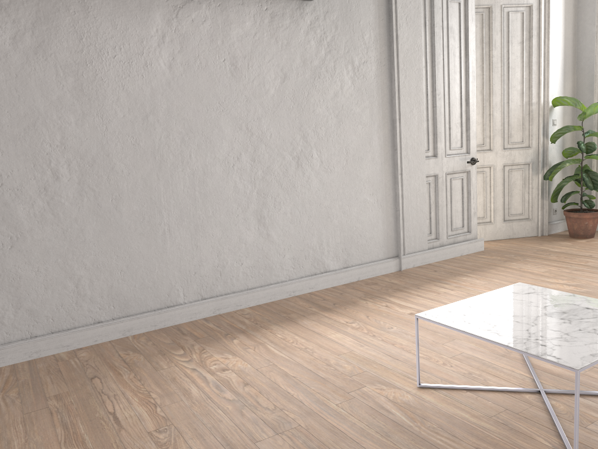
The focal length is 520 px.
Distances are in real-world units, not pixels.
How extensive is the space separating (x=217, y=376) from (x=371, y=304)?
154 cm

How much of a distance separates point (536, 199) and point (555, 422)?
4.48 meters

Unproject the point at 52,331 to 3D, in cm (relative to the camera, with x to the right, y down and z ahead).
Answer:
(-167, 69, 350)

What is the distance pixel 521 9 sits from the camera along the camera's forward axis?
5.86 m

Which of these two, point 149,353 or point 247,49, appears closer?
point 149,353

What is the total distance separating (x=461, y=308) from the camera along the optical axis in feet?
8.79

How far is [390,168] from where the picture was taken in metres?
4.93

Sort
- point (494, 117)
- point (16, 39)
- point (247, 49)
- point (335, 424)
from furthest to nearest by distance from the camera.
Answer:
point (494, 117), point (247, 49), point (16, 39), point (335, 424)

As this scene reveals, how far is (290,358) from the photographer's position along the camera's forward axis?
10.4 ft

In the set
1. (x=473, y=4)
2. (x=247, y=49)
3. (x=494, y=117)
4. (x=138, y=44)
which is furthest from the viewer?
(x=494, y=117)

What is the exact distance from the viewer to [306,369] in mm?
2995

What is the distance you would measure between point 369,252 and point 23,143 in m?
3.01

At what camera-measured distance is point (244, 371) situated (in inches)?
119

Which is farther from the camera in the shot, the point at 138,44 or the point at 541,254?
the point at 541,254

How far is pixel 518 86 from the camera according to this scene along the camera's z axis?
599 centimetres

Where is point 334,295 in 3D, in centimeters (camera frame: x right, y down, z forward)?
(30, 57, 441)

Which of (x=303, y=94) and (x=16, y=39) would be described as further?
(x=303, y=94)

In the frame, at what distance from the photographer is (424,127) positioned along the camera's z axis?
17.0ft

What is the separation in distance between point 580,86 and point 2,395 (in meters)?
6.69

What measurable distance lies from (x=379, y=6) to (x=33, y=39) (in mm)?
2894

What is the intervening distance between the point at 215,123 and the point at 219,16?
80 centimetres

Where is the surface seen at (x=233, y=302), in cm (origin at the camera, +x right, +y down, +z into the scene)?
(-53, 59, 417)

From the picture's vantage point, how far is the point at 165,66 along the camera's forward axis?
3722mm
